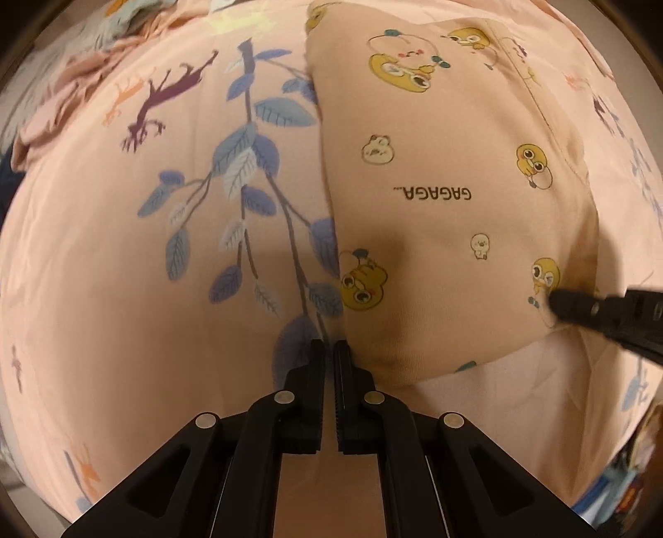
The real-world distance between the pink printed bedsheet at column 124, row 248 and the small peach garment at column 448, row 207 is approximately 16 cm.
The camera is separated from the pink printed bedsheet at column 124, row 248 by 10 cm.
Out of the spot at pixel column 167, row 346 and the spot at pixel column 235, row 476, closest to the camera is the spot at pixel column 235, row 476.
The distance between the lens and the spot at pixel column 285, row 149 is 11 cm.
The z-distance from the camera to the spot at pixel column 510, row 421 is 9 cm.
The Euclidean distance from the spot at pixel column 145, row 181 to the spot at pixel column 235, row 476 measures 15 cm.
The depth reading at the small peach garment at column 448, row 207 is 9 cm.
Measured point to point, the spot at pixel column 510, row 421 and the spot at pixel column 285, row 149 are 18 cm apart.
